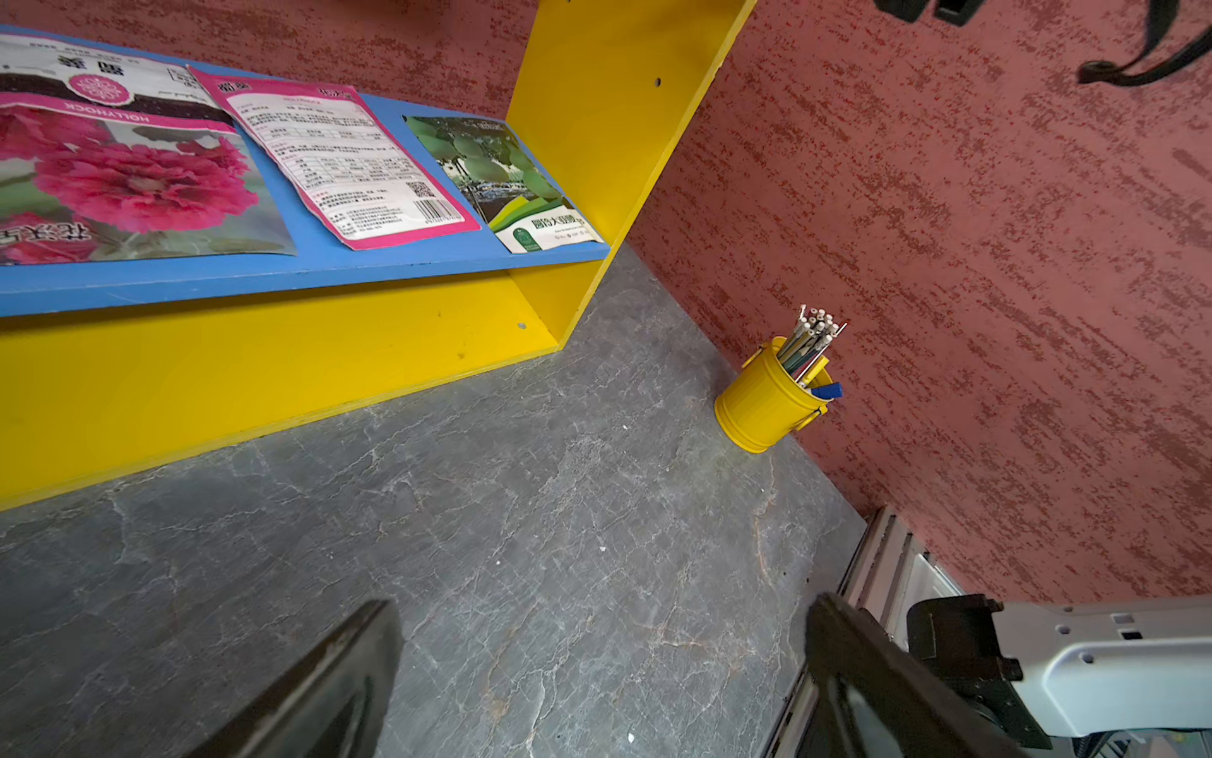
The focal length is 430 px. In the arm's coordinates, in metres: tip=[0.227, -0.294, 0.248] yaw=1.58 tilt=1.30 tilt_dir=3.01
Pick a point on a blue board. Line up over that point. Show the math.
Blue board: pixel (111, 282)
Spot straight below the gripper: (413, 752)
Gap right in the image ≈ -0.188 m
Gap up in the image ≈ 0.123 m
Image right, in the arm's axes = (cos(yaw), sin(yaw)) = (cos(1.58), sin(1.58)) = (-0.009, 1.000)
Image up, in the arm's axes = (-sin(yaw), cos(yaw)) = (-1.000, -0.009)
Move = gap right × image right + gap up × image up = -0.188 × (-0.009, 1.000) + 0.123 × (-1.000, -0.009) = (-0.121, -0.189) m
Target = tip + move = (0.227, -0.294) + (-0.121, -0.189) = (0.106, -0.483) m
Length of the move = √((-0.121)² + (-0.189)²) = 0.224 m
Lined up before moving (within 0.02 m)? 0.224 ≥ 0.02, so no
